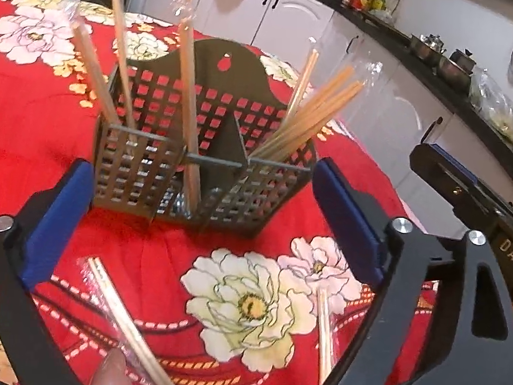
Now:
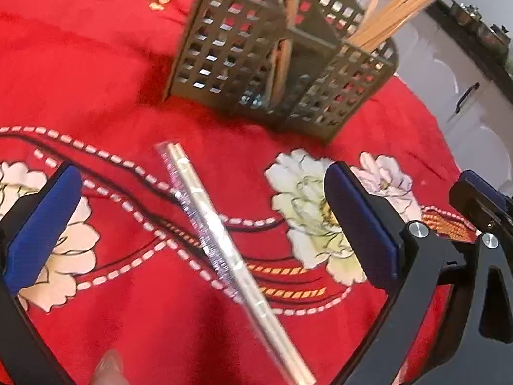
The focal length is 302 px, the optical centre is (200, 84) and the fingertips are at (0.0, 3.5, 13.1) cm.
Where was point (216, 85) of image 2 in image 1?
[131, 199]
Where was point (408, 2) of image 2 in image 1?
[330, 101]
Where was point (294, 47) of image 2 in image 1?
[202, 166]
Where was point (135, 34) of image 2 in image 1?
[62, 142]
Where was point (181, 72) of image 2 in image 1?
[98, 190]
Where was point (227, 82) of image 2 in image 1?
[141, 197]
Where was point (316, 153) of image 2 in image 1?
[240, 249]
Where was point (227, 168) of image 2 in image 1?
[143, 277]
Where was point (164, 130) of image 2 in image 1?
[85, 245]
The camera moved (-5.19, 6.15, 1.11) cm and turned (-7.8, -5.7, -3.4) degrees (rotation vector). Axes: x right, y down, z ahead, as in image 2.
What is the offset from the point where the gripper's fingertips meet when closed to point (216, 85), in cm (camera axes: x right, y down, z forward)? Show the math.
Same point in image 1: (131, 199)
Lens distortion: too large to triangulate
Depth by eye ≈ 24.8 cm
Right of the camera = (x − centre x) × depth ÷ focal length = (216 − 200) × 24.8 ÷ 302 = 1.3 cm
Down from the camera = (y − centre y) × depth ÷ focal length = (85 − 84) × 24.8 ÷ 302 = 0.1 cm
From the fingertips = (right, down, depth) − fingertips = (1.3, 0.1, 24.8) − (0.0, 3.5, 13.1) = (1.3, -3.4, 11.7) cm
Between the fingers? no
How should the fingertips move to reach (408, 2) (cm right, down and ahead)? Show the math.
Same point in image 1: (330, 101)
Lens distortion: too large to triangulate
Depth by eye ≈ 21.4 cm
Right of the camera ≈ 18.5 cm
Down from the camera ≈ -7.3 cm
From the fingertips = (right, down, depth) − fingertips = (18.5, -7.3, 21.4) − (0.0, 3.5, 13.1) = (18.5, -10.8, 8.3) cm
Between the fingers? no
